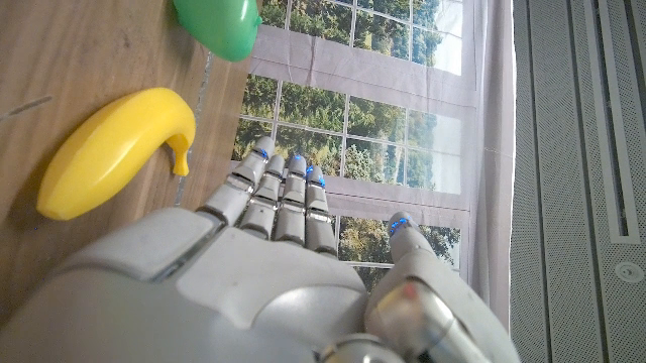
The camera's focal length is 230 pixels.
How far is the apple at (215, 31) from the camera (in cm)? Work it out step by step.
Actual size ≈ 6.7 cm
Edges: (187, 31), (257, 31)
Apparent size = 257 − 187 = 70 px
Distance = focal length × actual size ÷ apparent size = 230 × 6.7 ÷ 70 = 22.0 cm
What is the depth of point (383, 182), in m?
0.66
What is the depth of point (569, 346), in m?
1.05
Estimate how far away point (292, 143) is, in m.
0.61
